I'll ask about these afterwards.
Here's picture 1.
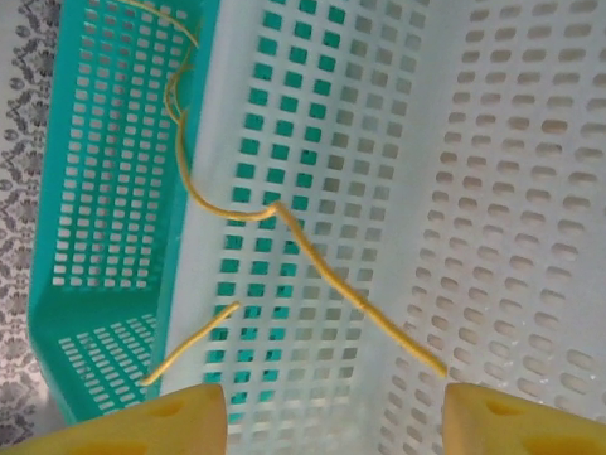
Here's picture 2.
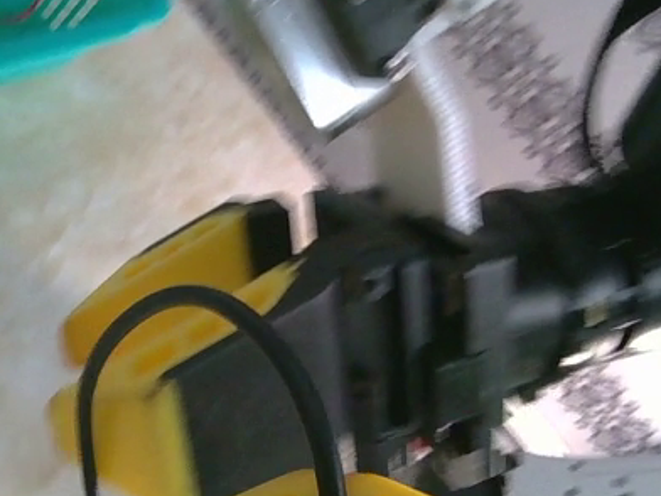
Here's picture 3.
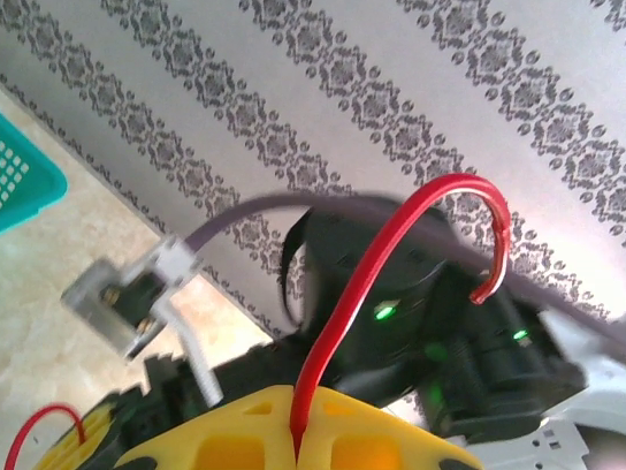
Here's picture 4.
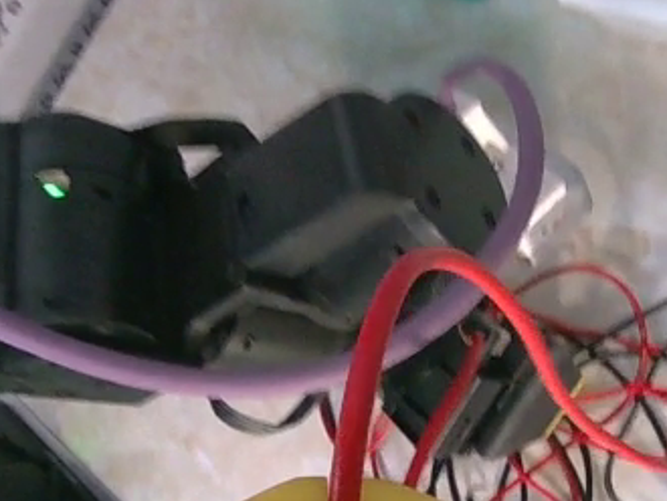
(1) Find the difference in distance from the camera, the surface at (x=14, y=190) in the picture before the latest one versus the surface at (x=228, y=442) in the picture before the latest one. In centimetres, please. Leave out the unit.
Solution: 38.9
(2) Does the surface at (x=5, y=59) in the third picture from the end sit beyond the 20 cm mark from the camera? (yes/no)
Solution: yes
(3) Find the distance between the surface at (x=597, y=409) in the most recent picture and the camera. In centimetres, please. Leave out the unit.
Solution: 38.9
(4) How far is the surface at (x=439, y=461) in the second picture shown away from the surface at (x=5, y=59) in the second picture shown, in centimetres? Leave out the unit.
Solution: 33.4
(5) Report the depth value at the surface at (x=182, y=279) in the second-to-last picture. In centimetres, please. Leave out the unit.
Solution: 18.7
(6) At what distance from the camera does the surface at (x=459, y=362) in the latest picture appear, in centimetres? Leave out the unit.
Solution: 32.1
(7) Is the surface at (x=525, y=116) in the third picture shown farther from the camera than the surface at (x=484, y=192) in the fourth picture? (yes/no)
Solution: yes
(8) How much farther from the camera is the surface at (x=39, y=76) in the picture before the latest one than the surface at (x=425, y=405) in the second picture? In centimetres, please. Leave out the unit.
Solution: 53.0
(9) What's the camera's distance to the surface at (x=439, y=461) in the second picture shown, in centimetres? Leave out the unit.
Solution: 15.9
